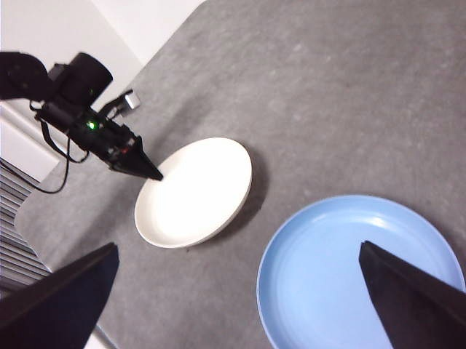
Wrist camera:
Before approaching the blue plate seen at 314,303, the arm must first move 8.1 cm right and 18.5 cm down.
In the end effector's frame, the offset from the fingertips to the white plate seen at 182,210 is 8.6 cm left, 16.1 cm down and 34.1 cm forward.
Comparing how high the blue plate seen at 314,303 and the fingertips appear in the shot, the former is lower.
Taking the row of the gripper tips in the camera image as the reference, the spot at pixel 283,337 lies below it.
